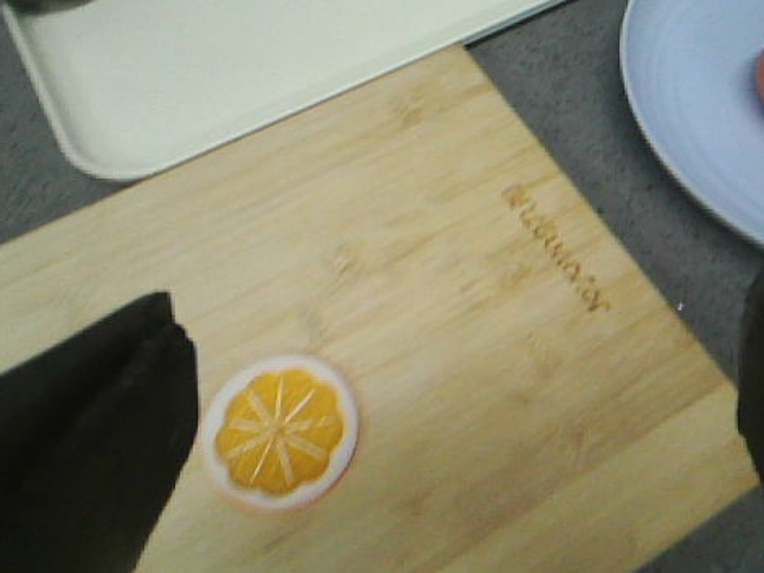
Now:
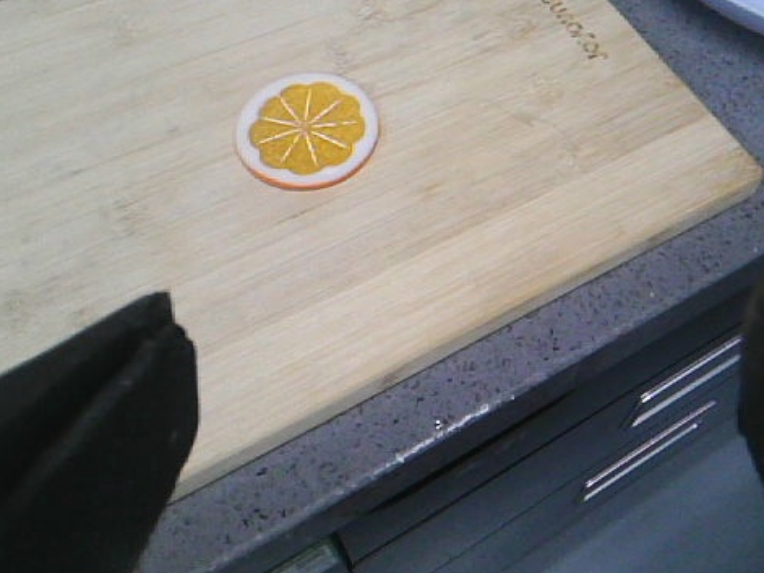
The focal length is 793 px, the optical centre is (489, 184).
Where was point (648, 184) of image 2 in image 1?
[661, 481]
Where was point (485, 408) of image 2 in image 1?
out of view
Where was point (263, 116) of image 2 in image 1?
[230, 420]
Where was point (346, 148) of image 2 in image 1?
[323, 457]
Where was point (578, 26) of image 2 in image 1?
[576, 268]
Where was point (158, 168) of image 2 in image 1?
hidden
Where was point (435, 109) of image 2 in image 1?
[421, 391]
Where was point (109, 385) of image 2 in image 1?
on the gripper
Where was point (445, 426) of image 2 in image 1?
out of view
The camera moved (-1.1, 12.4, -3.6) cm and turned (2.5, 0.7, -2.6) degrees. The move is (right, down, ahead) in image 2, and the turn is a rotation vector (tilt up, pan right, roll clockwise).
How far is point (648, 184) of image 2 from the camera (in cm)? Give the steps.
In image 1: (661, 481)
Lens distortion: small
Corrected for the turn = (661, 481) rotated by (-2.5, -0.7, 2.6) degrees = (639, 528)
Disparity in y = 528 − 184 = 344 px
Pixels from centre = 528 − 184 = 344 px
Depth = (focal length × move down − pixels from centre × move ahead) ÷ disparity = (793 × 12.4 − 344 × (-3.6)) ÷ 344 = (9833.2 − (-1238.4)) ÷ 344 = 11071.6 ÷ 344 = 32.2 cm
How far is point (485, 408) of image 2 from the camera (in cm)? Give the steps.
In image 1: out of view, so can't triangulate
Estimated depth ≈ 27.9 cm
